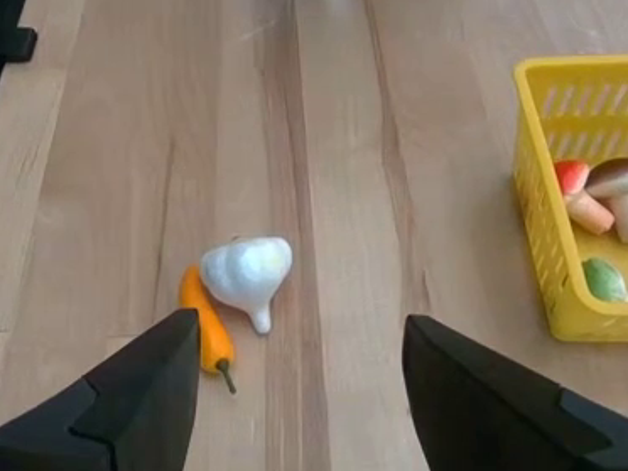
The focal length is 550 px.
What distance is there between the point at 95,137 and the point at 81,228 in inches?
2.32

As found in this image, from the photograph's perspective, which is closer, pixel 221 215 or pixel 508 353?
pixel 508 353

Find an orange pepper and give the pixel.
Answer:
(205, 330)

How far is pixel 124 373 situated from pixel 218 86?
0.851ft

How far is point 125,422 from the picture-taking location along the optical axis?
61 millimetres

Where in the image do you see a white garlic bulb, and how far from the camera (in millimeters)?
(249, 276), 214 millimeters

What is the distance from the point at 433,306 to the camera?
24.0 cm

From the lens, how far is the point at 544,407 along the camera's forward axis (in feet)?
0.238

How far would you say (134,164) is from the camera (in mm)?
282

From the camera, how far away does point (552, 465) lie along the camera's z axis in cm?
6.6

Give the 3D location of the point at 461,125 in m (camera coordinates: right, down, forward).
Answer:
(0.075, -0.056, 0.291)

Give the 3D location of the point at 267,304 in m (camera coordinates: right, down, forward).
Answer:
(-0.020, 0.029, 0.229)

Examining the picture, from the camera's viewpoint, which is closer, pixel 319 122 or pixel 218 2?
pixel 319 122

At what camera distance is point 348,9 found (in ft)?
1.118

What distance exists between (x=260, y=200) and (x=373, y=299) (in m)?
0.074

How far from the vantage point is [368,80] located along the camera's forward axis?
0.310m

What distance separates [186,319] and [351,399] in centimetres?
13.7

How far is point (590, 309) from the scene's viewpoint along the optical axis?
178 mm

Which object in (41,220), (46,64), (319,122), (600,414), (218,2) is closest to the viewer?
(600,414)
